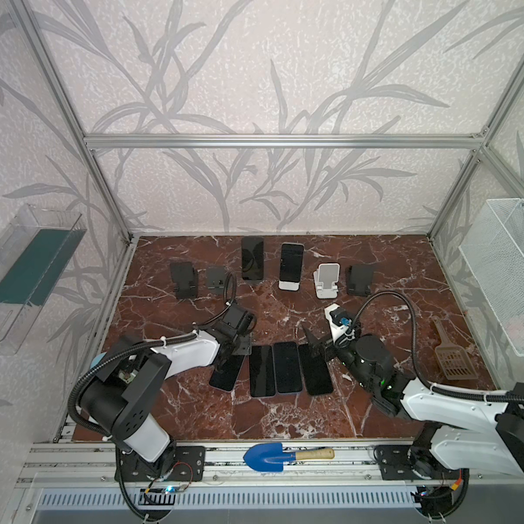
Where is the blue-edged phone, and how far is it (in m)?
(286, 353), 0.926 m
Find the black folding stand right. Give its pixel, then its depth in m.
(359, 277), 1.037 m
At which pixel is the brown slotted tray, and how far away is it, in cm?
(455, 362), 92.0 cm
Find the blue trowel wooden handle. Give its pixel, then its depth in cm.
(269, 457), 77.0 cm
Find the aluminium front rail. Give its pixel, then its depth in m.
(354, 463), 0.771 m
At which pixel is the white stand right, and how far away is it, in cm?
(327, 277), 103.7 cm
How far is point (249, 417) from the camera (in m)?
0.83
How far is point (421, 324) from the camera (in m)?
1.00
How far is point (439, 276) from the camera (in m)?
1.14
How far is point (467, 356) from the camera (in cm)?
91.3
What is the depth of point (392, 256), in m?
1.19
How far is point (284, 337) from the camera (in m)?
0.97
